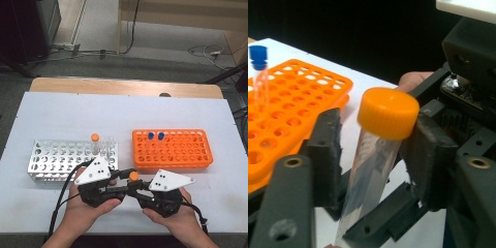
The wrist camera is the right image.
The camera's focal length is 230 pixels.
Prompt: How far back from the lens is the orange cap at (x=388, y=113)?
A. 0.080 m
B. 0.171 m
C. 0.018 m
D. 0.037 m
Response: A

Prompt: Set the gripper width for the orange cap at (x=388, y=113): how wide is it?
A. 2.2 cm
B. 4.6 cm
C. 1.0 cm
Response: A

